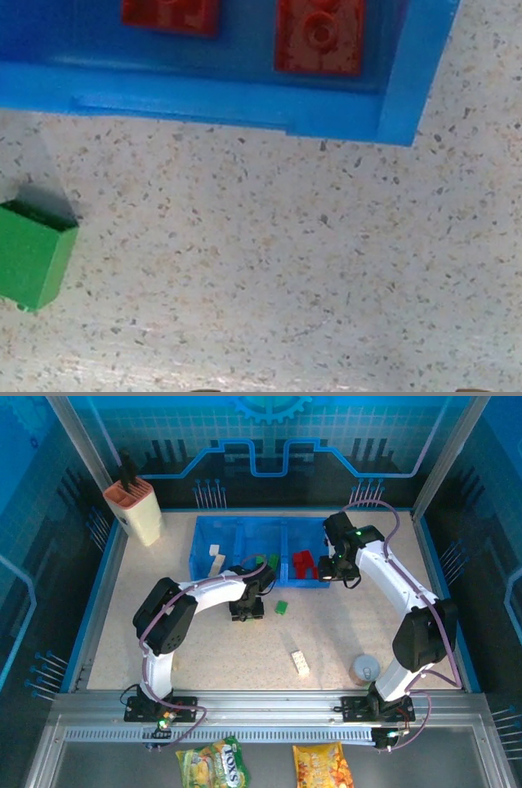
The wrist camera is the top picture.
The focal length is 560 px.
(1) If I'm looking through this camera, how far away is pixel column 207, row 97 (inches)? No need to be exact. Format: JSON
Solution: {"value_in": 7}
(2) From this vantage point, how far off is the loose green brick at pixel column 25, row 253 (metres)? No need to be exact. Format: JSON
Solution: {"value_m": 0.25}
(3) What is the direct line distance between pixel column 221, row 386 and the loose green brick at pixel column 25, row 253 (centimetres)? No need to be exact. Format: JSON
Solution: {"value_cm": 10}
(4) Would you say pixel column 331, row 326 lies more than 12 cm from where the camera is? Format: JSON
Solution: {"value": true}
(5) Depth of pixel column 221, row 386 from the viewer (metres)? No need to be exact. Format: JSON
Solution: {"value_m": 0.26}
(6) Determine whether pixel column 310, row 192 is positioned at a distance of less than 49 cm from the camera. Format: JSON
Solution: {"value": true}
